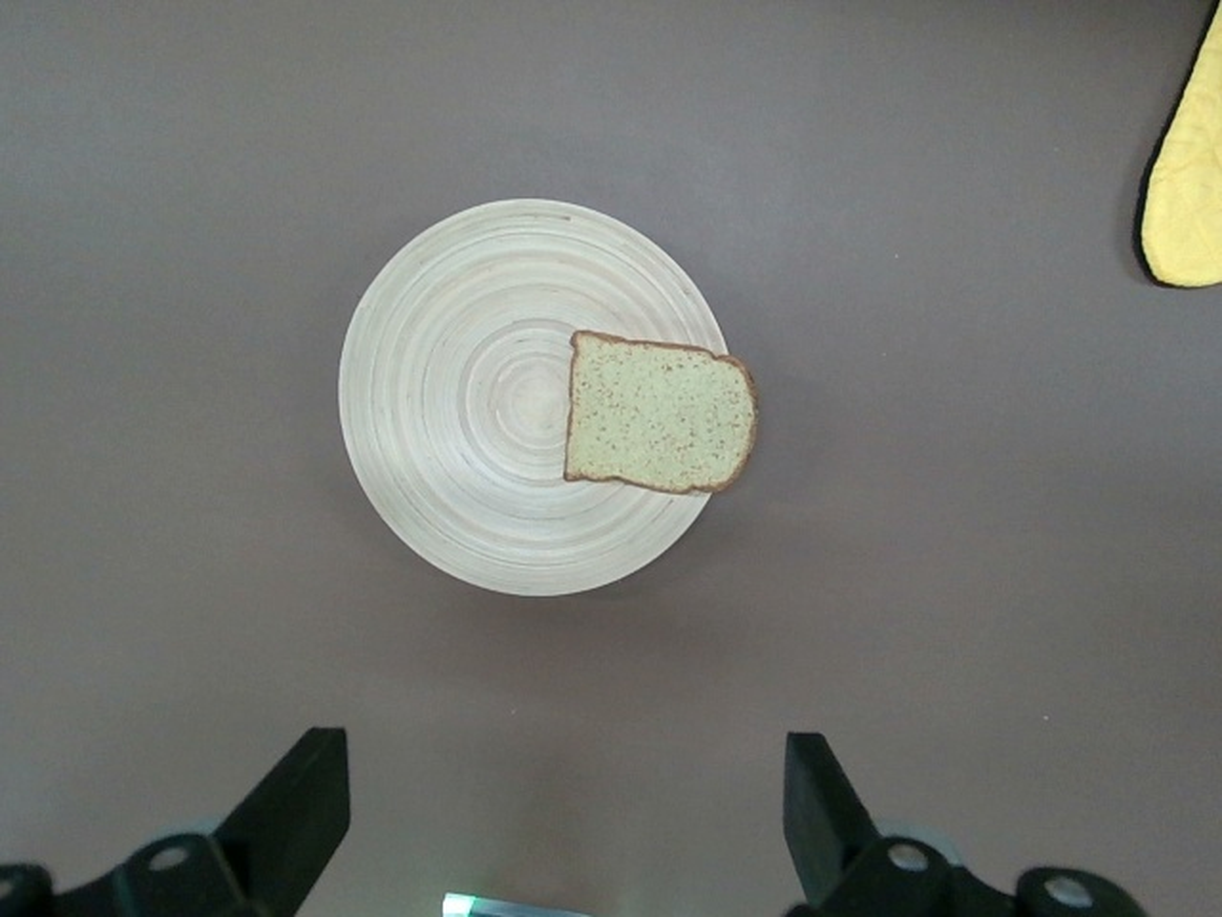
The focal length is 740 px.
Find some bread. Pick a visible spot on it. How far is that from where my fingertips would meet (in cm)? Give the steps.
Where the fingertips would meet: at (570, 746), depth ≈ 16.4 cm
Bread: at (659, 411), depth ≈ 54.7 cm
Forward = object depth − fingertip depth = 54.7 − 16.4 = 38.3 cm
Right of the fingertips ≈ 4.2 cm
Down from the fingertips ≈ -10.3 cm
Straight-line distance = √(forward² + right² + down²) = √(38.3² + 4.2² + (-10.3)²) = 39.9 cm
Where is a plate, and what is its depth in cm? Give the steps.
Pixel: (455, 344)
Edge pixels: (505, 590), (550, 201)
Span in the image = √((550 − 505)² + (590 − 201)²) = 392 px
True span ≈ 29.9 cm
Depth = focal length × true span ÷ span in the image = 740 × 29.9 ÷ 392 = 56.4 cm
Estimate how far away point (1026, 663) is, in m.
0.619
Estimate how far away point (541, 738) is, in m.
0.643
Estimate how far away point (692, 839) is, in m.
0.656
